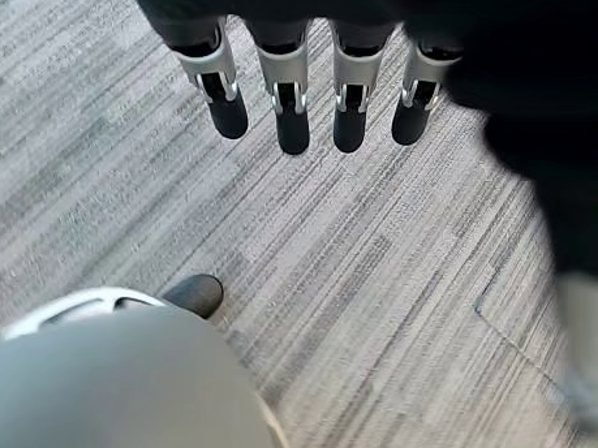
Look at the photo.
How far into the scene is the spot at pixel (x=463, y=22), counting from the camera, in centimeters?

8.4cm.

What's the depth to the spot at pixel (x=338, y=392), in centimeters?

63.0cm.

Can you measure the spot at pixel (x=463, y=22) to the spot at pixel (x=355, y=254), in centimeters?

61.1cm.

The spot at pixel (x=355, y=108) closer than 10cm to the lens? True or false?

False.

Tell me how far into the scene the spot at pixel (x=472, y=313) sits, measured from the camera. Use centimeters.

67.7cm.

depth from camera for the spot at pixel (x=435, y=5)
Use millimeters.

74mm.

